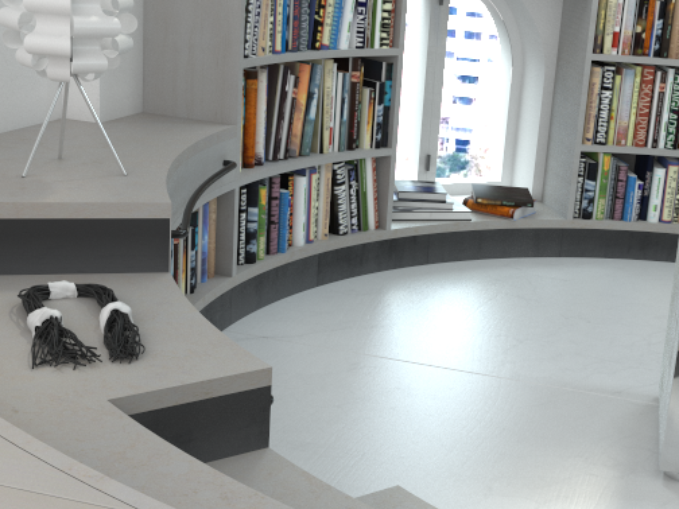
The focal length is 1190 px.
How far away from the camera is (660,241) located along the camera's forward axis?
527cm

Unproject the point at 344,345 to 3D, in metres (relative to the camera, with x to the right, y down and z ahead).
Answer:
(0.02, 0.31, 4.02)

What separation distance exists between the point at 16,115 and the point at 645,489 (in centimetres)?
210

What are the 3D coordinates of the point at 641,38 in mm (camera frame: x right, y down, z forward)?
(1294, -927, 5048)

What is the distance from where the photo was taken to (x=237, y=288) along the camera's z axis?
4156mm

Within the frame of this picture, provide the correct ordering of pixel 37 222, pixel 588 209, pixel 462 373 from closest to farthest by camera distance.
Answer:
pixel 37 222 → pixel 462 373 → pixel 588 209

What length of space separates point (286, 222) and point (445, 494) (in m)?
1.64

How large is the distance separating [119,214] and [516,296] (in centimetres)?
217

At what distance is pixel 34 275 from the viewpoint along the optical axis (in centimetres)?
285

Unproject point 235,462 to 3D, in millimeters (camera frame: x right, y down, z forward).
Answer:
(-202, 405, 2342)

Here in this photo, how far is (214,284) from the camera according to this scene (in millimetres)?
4009

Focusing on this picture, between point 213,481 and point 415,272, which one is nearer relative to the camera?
point 213,481

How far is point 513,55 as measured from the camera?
18.0 ft

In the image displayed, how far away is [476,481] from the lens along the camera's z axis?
3078 millimetres

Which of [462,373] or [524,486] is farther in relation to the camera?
[462,373]

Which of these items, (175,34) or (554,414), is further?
(175,34)

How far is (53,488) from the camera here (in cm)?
147

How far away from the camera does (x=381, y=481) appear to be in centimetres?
306

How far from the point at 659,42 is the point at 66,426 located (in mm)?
3723

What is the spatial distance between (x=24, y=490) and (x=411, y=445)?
1.92 meters

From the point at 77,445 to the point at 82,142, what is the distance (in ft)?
5.53

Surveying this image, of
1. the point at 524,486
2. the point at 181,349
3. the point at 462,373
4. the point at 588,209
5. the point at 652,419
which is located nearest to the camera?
the point at 181,349

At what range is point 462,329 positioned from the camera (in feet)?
13.9
